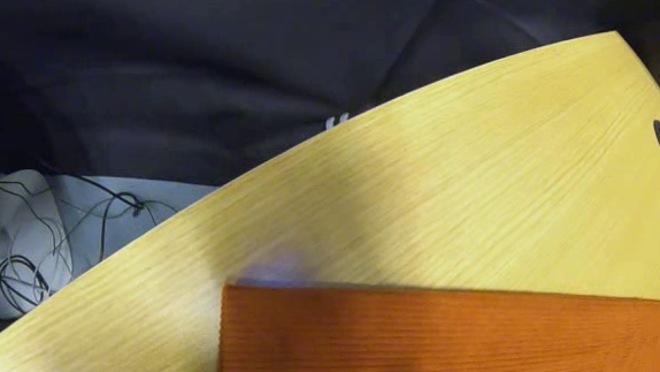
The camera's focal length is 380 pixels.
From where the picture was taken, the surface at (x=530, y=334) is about 0.144 meters away.
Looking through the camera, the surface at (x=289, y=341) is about 0.119 meters away.
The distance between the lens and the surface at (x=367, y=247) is 0.139 meters.
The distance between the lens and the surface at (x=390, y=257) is 0.140 meters.
